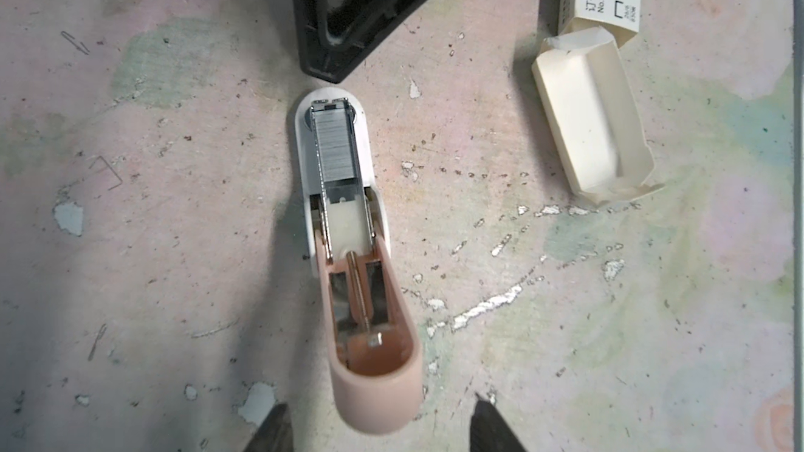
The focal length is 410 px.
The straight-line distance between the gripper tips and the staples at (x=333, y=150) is eight centimetres.
